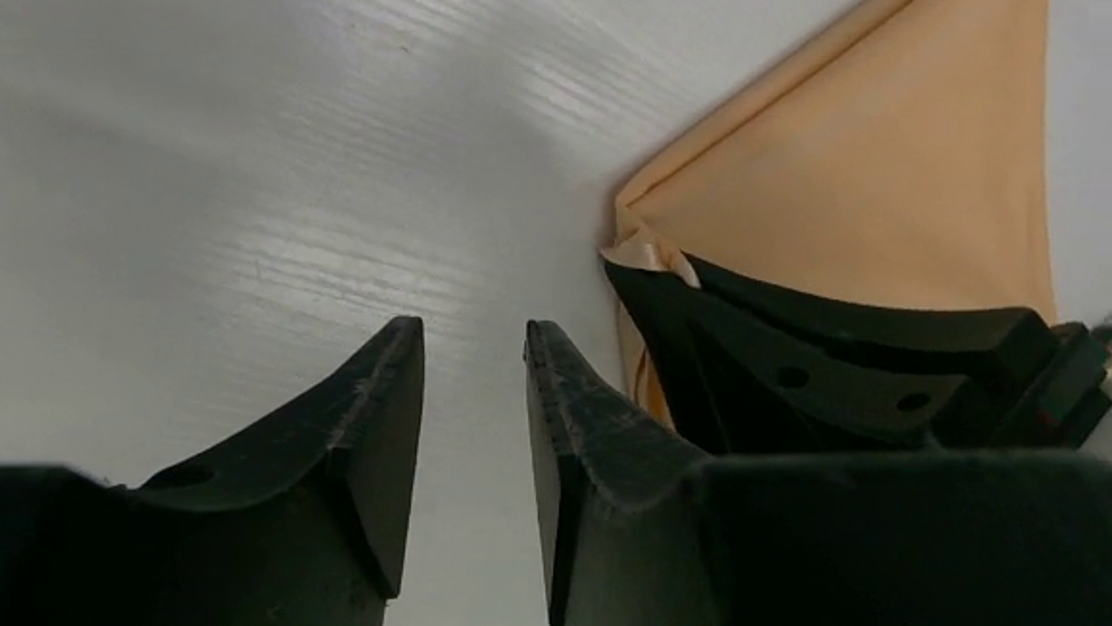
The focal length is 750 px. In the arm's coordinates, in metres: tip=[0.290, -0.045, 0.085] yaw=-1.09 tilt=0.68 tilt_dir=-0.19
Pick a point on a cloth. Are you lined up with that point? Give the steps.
Cloth: at (870, 175)
Going straight down, the gripper lands at: (357, 216)
Error right in the picture ≈ 0.217 m
Error up in the picture ≈ -0.016 m (measured in the arm's xy plane; from this camera angle, the point appears above the landing spot)
Picture right, in the arm's axes = (cos(yaw), sin(yaw)) = (cos(-1.09), sin(-1.09)) = (0.462, -0.887)
Picture up, in the arm's axes = (-sin(yaw), cos(yaw)) = (0.887, 0.462)
Move = error right × picture right + error up × picture up = 0.217 × (0.462, -0.887) + (-0.016) × (0.887, 0.462) = (0.086, -0.200) m
Target = tip + move = (0.290, -0.045) + (0.086, -0.200) = (0.376, -0.245) m
Distance to move = √(0.086² + (-0.200)²) = 0.218 m
Lined up (within 0.02 m)? 0.218 ≥ 0.02, so no
